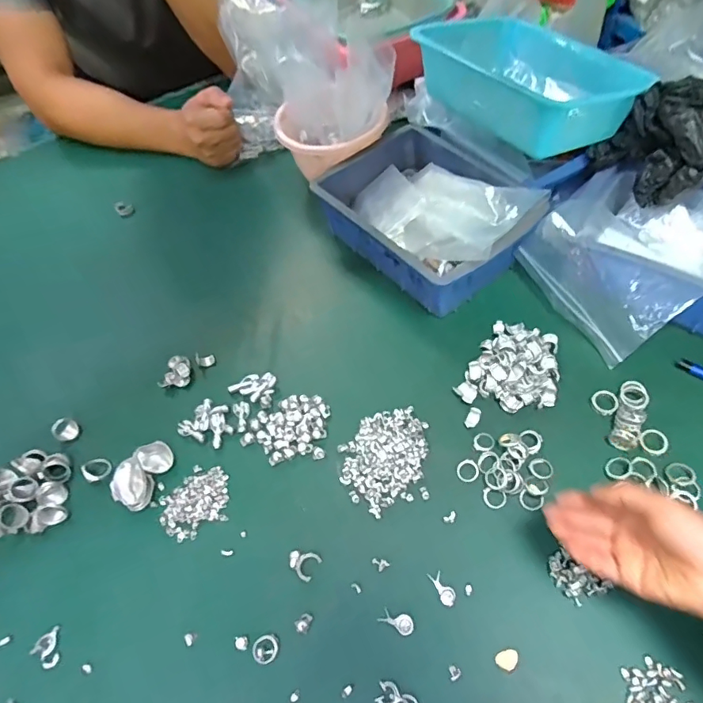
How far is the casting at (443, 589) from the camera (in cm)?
42.4
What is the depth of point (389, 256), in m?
0.570
